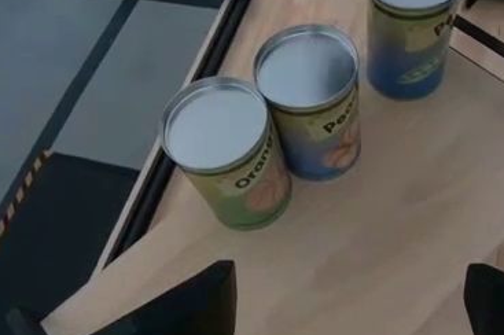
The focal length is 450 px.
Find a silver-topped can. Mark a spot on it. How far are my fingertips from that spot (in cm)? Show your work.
Where the fingertips would meet: pixel (361, 288), depth: about 11.0 cm
Silver-topped can: pixel (306, 66), depth: about 28.0 cm
Forward = object depth - fingertip depth = 28.0 - 11.0 = 17.0 cm
Right of the fingertips: about -1.8 cm
Down from the fingertips: about -11.0 cm
Straight-line distance = sqrt(forward^2 + right^2 + down^2) = sqrt(17.0^2 + (-1.8)^2 + (-11.0)^2) = 20.3 cm
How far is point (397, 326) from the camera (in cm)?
30.2
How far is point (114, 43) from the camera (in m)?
1.796
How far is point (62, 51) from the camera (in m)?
1.803
